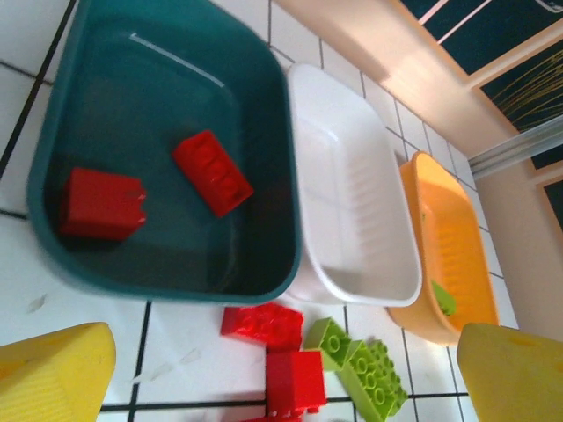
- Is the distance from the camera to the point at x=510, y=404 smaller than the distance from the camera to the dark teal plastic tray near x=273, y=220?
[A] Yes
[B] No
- [A]
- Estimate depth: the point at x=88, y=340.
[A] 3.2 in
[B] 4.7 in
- [A]
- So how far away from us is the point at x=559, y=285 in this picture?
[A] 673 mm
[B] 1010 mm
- [A]
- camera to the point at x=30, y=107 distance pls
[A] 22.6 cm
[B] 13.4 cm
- [A]
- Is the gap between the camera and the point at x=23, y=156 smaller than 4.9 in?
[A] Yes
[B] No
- [B]
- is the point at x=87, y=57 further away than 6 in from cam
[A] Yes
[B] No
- [A]
